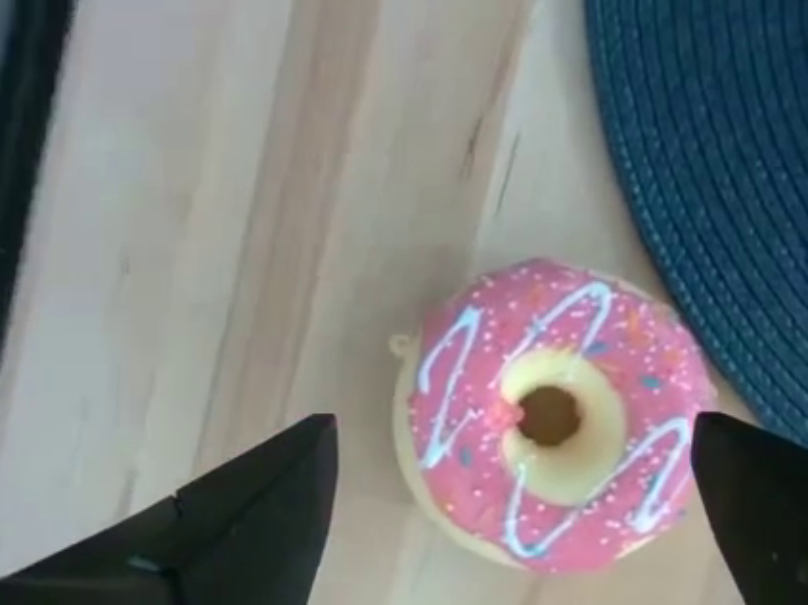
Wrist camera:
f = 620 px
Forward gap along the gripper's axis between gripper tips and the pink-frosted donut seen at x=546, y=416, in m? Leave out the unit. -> 0.057
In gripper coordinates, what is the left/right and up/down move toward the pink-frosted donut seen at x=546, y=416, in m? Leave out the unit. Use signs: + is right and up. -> [0.010, -0.023]
